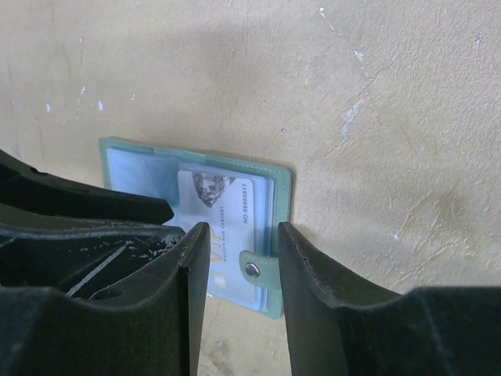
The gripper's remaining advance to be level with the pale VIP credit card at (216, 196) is 0.05 meters.
